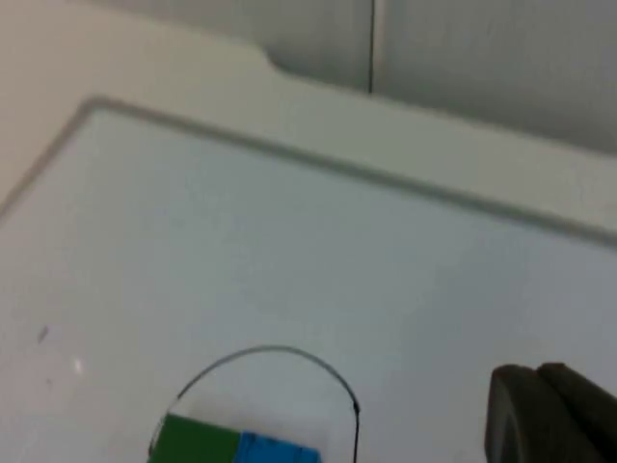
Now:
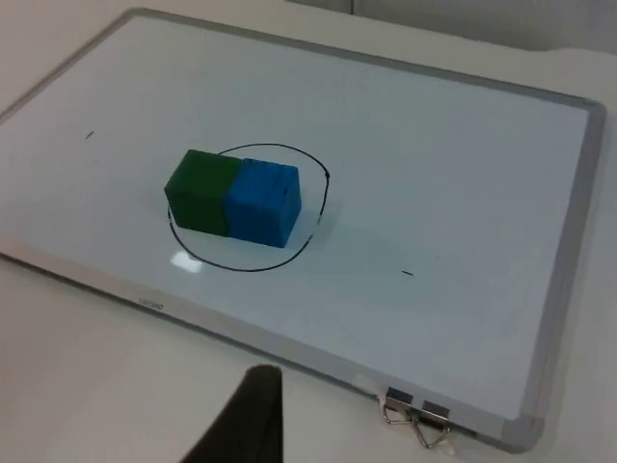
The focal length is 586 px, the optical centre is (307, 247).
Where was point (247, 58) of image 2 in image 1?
[243, 197]
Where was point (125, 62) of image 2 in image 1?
[89, 206]
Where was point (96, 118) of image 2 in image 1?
[52, 305]
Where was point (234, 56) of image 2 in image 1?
[227, 194]
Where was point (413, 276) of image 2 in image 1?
out of view
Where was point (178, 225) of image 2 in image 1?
out of view
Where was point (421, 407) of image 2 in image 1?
out of view
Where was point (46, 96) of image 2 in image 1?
out of view
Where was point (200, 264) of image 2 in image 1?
out of view
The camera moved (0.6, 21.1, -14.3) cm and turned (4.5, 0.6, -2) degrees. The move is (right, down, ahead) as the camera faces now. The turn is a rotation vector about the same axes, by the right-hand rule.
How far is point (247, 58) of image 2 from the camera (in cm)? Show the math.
Same point in image 1: (243, 197)
Lens distortion: small
Without the rotation = (243, 197) rotated by (-4.5, -0.6, 2) degrees = (238, 241)
Shift in y = 241 - 58 = 183 px
Pixels from centre = 241 - 247 = -6 px
Depth = (focal length * move down - pixels from centre * move ahead) / shift = (586 * 21.1 - (-6) * (-14.3)) / 183 = (12364.6 - 85.8) / 183 = 12278.8 / 183 = 67.1 cm
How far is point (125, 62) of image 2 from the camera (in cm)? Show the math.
Same point in image 1: (89, 206)
Lens distortion: small
Without the rotation = (89, 206) rotated by (-4.5, -0.6, 2) degrees = (83, 244)
Shift in y = 244 - 62 = 182 px
Pixels from centre = 244 - 247 = -3 px
Depth = (focal length * move down - pixels from centre * move ahead) / shift = (586 * 21.1 - (-3) * (-14.3)) / 182 = (12364.6 - 42.9) / 182 = 12321.7 / 182 = 67.7 cm
